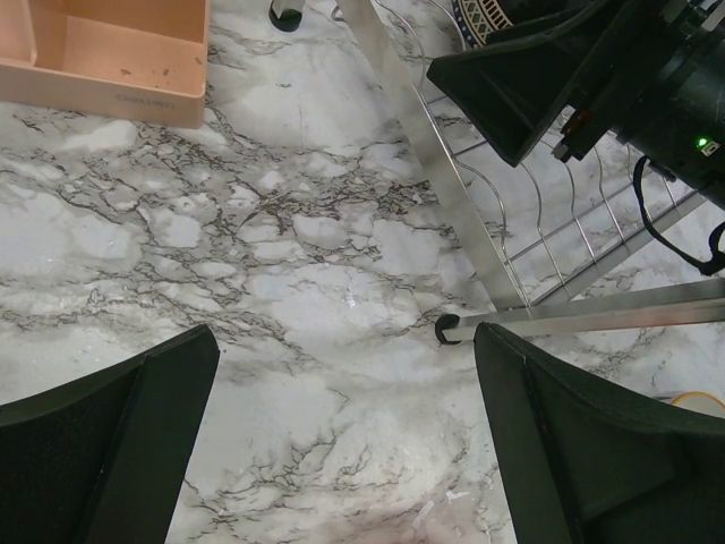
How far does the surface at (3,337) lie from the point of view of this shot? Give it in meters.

0.239 m

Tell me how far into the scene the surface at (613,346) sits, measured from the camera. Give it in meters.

0.399 m

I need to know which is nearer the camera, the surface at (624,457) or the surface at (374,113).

The surface at (624,457)

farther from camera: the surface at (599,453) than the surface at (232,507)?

No

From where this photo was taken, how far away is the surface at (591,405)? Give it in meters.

0.079 m

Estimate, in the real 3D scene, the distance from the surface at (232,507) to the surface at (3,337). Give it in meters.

0.161 m

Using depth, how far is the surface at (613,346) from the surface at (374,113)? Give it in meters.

0.293 m

